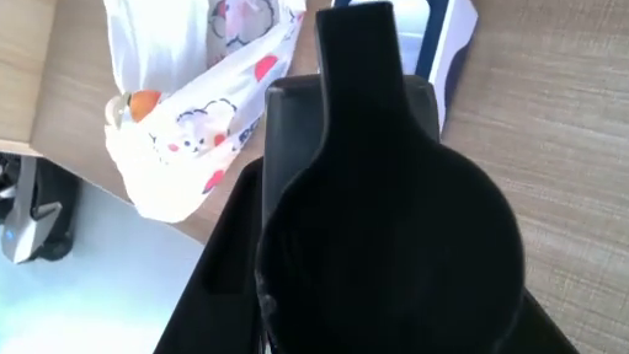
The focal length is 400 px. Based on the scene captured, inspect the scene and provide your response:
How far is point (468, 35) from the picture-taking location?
309 mm

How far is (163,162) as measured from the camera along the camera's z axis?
1.221 ft

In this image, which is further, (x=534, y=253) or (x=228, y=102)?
(x=228, y=102)

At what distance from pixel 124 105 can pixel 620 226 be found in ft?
1.468

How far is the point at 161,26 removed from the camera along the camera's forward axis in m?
0.458

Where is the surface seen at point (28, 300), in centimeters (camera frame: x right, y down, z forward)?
(-142.5, 61.7, 191.0)

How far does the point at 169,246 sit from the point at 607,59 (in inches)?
57.34

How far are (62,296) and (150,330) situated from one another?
610 mm

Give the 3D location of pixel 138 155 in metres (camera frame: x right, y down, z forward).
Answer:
(-0.168, -0.021, 0.376)

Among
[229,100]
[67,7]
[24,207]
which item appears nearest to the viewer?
[229,100]

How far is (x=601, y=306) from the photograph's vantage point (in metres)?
0.258

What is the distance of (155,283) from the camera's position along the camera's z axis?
1499mm

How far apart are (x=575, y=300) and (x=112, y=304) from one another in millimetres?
1734

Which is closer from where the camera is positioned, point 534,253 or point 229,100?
point 534,253

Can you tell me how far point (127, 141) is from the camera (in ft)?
1.209

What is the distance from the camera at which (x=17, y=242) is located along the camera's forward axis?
1.577 meters

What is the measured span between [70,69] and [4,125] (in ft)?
0.492

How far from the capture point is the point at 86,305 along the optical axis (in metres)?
1.682

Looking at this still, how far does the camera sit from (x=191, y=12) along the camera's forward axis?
0.444 m

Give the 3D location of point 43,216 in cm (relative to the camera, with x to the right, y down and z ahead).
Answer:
(-112.8, 16.6, 161.1)

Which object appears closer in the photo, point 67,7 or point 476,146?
point 476,146

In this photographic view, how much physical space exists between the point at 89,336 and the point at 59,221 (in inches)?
20.13

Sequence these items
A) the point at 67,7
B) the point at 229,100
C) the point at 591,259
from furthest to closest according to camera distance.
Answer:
the point at 67,7 → the point at 229,100 → the point at 591,259
